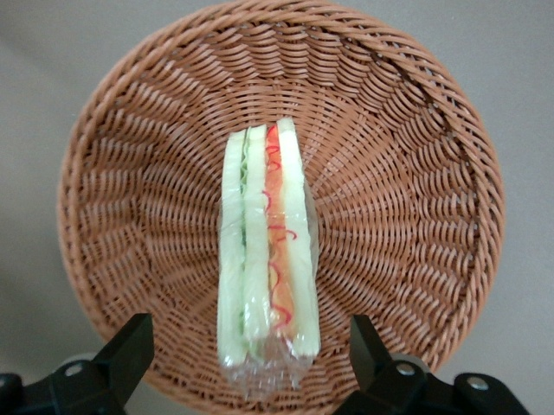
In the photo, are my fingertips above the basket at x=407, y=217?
No.

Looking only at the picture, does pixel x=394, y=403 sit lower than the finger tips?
Yes.

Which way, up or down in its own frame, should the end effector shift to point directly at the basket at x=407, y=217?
Up.

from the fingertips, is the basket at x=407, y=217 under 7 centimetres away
No

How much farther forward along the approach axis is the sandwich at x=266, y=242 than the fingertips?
About 0.8 inches.

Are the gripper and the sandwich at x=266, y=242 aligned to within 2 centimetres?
No

